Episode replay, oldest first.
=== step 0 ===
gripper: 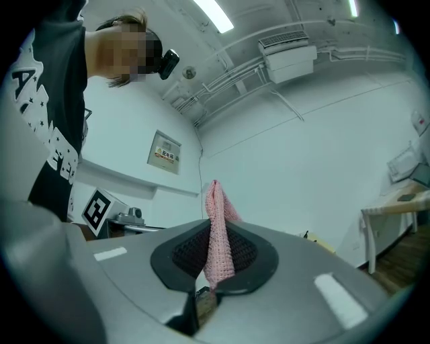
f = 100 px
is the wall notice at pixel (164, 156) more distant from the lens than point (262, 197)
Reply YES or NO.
YES

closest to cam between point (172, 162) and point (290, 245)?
point (290, 245)

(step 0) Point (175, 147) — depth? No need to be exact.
1.5 m

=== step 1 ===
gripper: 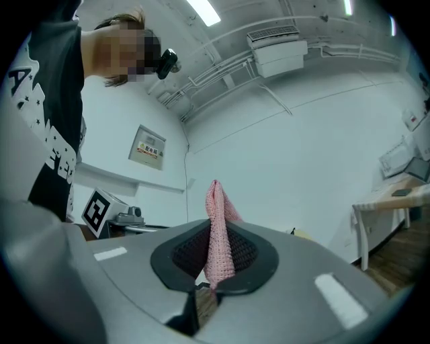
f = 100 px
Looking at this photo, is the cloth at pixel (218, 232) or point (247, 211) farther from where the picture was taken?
point (247, 211)

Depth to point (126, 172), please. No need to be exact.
0.8 m

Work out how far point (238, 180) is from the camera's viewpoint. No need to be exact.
1.2 m

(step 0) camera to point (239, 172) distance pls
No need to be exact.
1.4 m

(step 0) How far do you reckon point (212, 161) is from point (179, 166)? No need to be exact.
0.6 m

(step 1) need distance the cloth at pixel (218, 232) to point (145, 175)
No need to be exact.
1.2 m

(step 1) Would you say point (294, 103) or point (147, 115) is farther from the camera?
point (147, 115)

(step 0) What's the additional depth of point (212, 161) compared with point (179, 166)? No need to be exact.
0.3 m

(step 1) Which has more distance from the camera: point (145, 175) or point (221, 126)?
point (221, 126)

